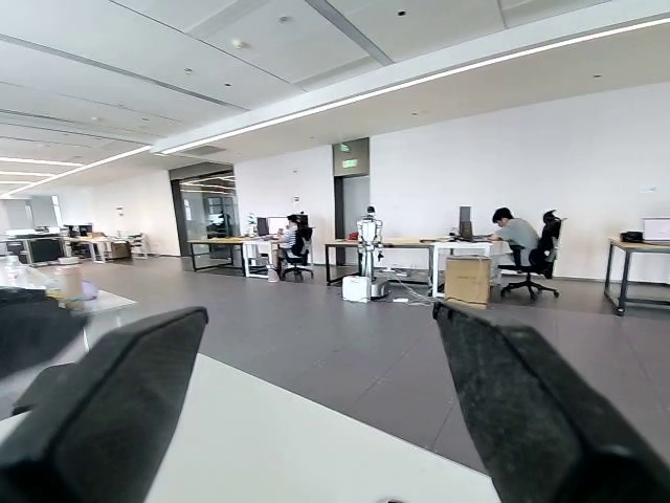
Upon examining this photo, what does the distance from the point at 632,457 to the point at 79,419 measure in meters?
0.09

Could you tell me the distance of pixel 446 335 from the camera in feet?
0.30

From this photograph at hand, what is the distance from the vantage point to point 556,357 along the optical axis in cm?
6.3

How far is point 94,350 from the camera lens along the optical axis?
63 mm

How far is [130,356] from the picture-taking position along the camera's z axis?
0.06 meters

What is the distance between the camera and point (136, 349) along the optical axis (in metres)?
0.07

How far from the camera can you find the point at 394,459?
42.8 cm

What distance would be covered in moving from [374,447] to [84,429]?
0.47m

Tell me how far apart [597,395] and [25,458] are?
9.1 cm

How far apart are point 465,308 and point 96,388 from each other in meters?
0.08

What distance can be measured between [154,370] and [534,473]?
0.261ft

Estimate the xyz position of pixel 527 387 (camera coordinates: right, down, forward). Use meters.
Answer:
(0.038, 0.020, 0.060)

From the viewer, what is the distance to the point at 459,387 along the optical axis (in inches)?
3.38

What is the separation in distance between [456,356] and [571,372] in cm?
2.7

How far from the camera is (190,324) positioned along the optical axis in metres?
0.09

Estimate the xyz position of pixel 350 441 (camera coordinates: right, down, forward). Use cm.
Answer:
(3.1, 23.7, 46.7)

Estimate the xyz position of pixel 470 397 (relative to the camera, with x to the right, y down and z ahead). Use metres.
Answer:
(0.035, 0.029, 0.078)

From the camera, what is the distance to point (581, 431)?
0.05m
